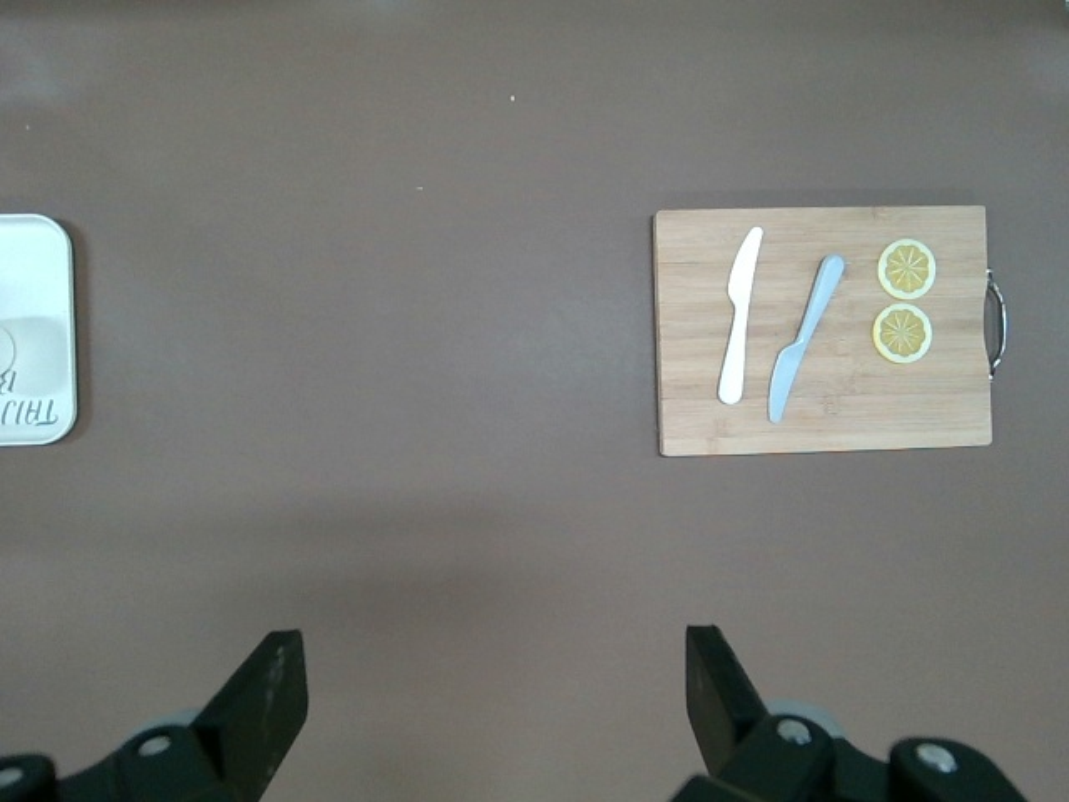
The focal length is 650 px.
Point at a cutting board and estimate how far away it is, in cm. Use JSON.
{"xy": [852, 401], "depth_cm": 62.9}
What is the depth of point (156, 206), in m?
0.62
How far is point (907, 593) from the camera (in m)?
0.64
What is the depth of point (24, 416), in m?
0.62
